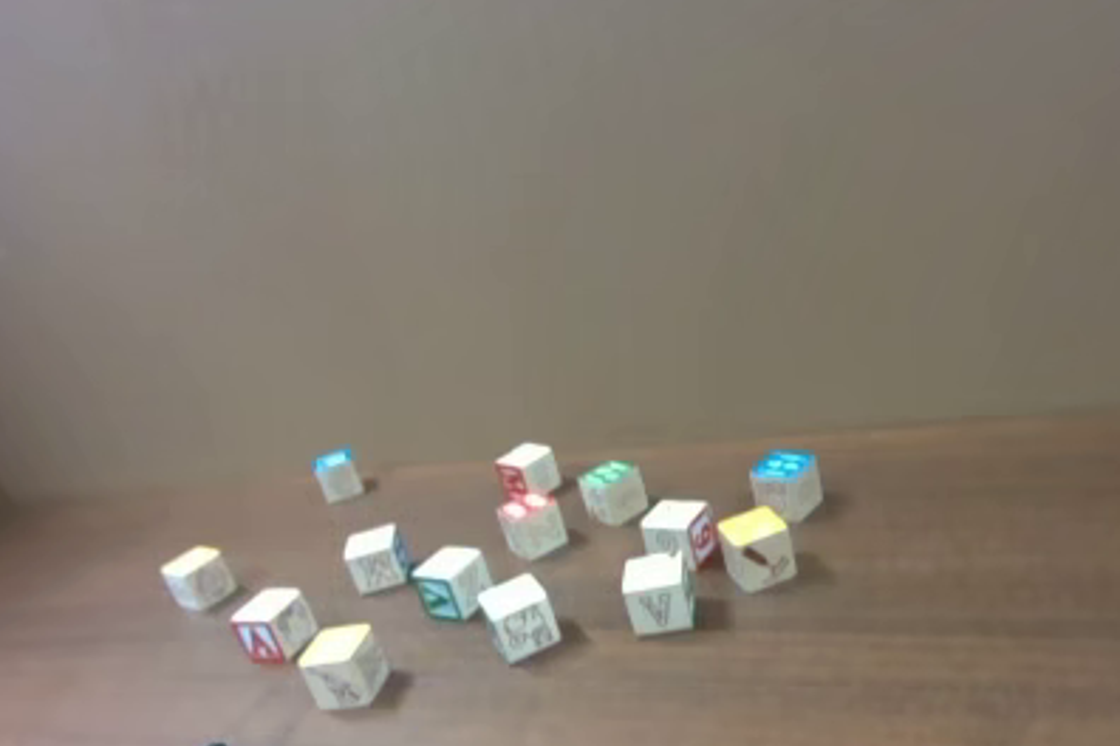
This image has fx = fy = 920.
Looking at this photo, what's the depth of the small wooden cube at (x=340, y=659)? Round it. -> 18 in
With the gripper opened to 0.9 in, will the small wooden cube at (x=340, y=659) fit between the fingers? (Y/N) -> N
